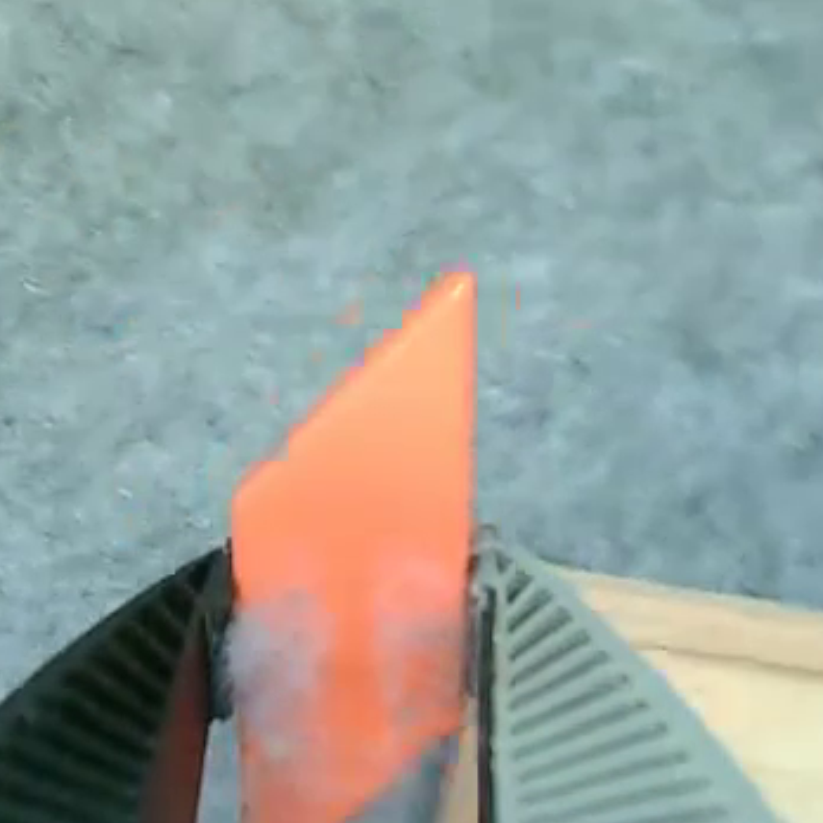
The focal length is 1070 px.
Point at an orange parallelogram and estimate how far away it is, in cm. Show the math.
Location: (355, 523)
Edges: (235, 571), (464, 571)
Apparent span = 464 - 235 = 229 px
True span ≈ 2.7 cm
Depth = focal length * true span / apparent span = 1070 * 2.7 / 229 = 12.6 cm
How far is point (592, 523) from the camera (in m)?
0.20
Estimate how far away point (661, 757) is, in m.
0.09
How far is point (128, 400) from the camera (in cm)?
19.7
